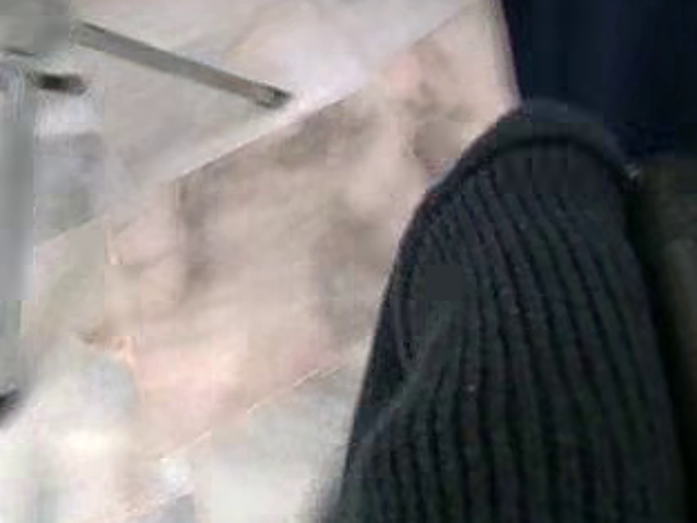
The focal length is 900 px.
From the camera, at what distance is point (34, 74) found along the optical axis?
2.636ft

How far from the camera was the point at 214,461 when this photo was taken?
0.851 meters

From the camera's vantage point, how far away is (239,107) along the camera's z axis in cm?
110.1

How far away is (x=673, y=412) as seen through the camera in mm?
63

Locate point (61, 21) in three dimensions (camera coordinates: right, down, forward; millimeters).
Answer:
(-251, -212, 803)

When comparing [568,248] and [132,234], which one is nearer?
[568,248]

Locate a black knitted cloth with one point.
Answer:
(506, 448)

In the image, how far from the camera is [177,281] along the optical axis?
3.186 ft

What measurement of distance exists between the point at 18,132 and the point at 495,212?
80.5cm

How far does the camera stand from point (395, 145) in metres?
1.019

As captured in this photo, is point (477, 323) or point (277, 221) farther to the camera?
point (277, 221)

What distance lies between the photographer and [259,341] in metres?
0.911

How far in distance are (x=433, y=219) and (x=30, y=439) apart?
35.01 inches

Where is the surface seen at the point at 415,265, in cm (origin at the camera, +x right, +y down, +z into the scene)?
(0.6, 0.0, 8.0)

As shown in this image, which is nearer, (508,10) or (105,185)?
(508,10)

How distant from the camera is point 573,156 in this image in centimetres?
7.7

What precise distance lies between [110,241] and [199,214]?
9.8cm

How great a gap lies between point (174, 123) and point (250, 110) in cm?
9.2
